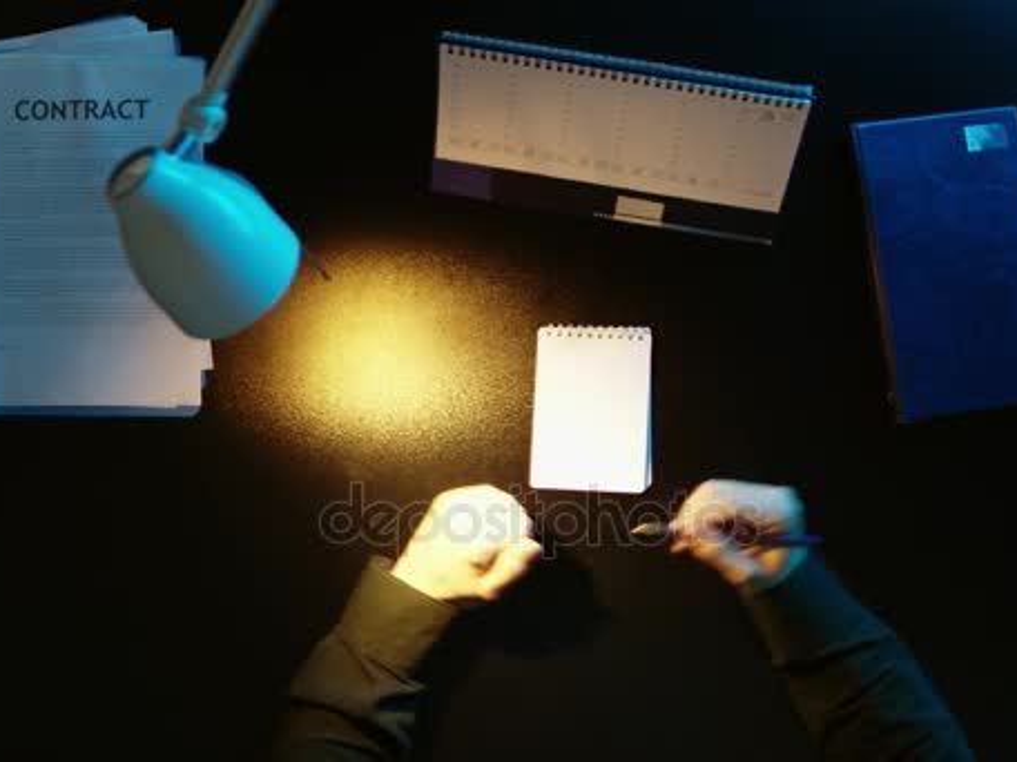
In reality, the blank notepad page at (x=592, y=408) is 96 millimetres wide.
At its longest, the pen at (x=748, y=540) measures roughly 158 millimetres.
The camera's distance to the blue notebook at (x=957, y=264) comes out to 862 millimetres.
